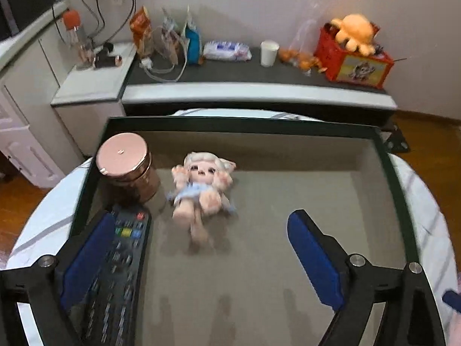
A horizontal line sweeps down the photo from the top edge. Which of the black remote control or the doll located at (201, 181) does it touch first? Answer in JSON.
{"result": "the doll"}

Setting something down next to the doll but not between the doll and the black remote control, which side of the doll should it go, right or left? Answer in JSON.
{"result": "right"}

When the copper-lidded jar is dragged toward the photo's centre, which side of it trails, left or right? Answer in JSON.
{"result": "left"}

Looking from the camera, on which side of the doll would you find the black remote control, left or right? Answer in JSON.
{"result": "left"}

